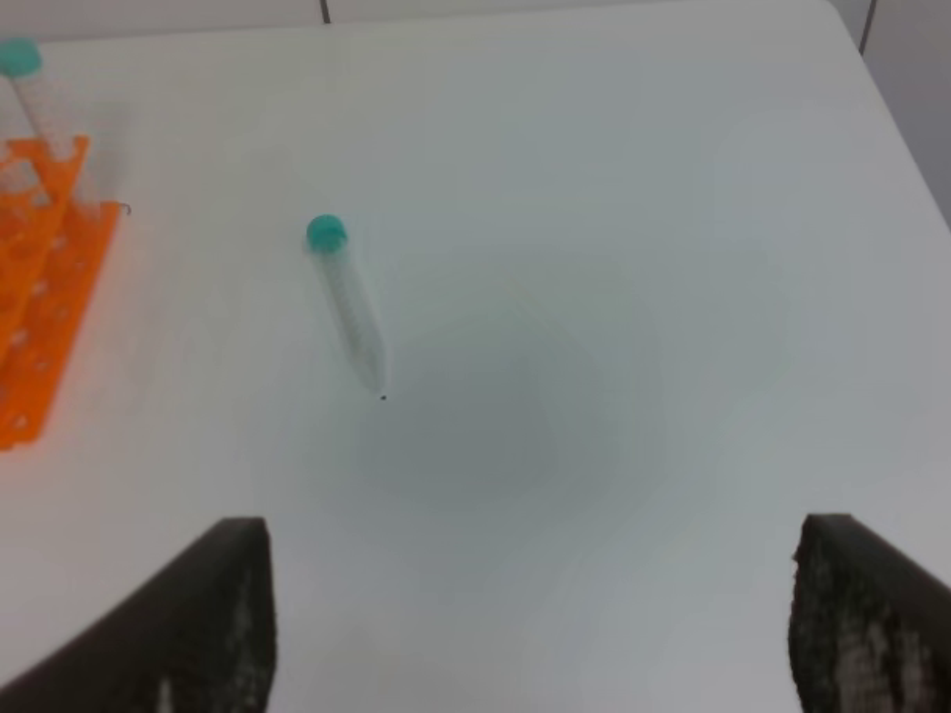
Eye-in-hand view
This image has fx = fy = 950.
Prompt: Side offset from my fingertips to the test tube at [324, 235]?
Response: Roughly 3.6 inches left for the test tube at [324, 235].

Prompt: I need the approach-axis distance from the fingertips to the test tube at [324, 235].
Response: Close to 16.6 inches.

